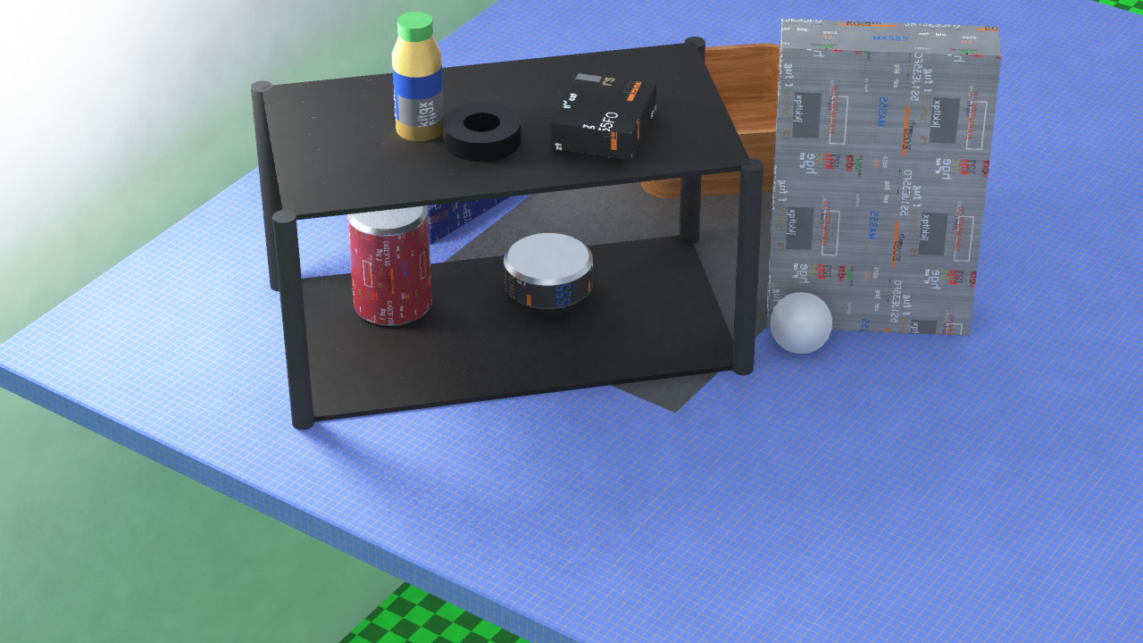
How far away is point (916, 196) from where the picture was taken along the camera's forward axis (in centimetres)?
216.5

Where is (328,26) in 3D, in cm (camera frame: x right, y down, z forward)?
(-26.8, -32.5, 266.5)

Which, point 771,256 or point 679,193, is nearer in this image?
point 771,256

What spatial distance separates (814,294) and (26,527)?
0.874 meters

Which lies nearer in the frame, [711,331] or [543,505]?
[543,505]

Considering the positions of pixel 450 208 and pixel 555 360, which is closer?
pixel 555 360

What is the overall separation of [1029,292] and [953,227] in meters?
0.167

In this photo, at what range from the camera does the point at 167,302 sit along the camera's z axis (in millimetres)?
2303

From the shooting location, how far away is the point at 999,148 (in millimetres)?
2513

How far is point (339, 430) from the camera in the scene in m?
2.145

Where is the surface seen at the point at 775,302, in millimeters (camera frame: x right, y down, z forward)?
(190, -18, 2247)

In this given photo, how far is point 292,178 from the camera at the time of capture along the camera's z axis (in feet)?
6.787

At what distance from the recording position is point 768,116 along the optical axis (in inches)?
100.81

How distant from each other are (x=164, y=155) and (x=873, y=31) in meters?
0.794

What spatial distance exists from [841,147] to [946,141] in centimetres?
9.2

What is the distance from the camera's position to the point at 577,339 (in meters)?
2.242

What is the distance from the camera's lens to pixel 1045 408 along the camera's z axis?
7.103ft

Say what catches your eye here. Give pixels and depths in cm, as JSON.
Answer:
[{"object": "ball", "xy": [801, 322], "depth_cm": 219.4}, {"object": "bottle", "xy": [417, 79], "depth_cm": 207.7}]
